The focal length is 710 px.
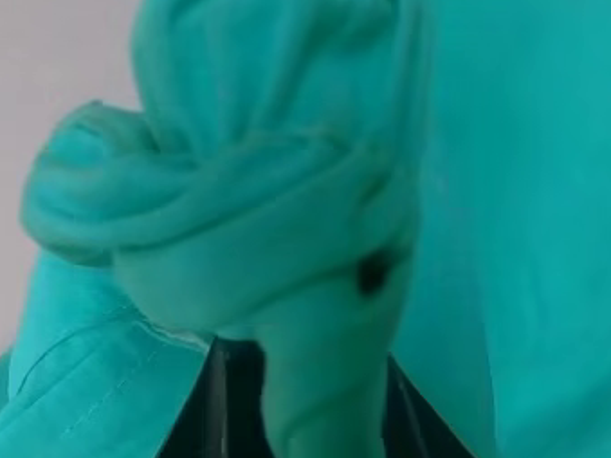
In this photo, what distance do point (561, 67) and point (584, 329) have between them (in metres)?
0.077

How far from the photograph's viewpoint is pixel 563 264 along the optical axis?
7.77 inches

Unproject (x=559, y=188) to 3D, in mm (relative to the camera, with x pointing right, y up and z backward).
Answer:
(69, 11, -205)

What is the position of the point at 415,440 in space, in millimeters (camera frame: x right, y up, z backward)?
(11, -21, -70)

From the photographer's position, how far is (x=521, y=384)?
18.6cm

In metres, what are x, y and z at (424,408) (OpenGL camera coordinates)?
(0.012, -0.018, -0.071)

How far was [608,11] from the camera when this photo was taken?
0.721 feet

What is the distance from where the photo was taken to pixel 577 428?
181mm

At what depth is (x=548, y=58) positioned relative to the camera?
217 millimetres

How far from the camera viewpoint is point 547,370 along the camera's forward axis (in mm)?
187

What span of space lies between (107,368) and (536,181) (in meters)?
0.134

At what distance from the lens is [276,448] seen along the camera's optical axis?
6.6cm

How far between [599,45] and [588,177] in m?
0.040

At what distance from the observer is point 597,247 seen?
0.649 feet

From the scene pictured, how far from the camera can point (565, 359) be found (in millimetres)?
187
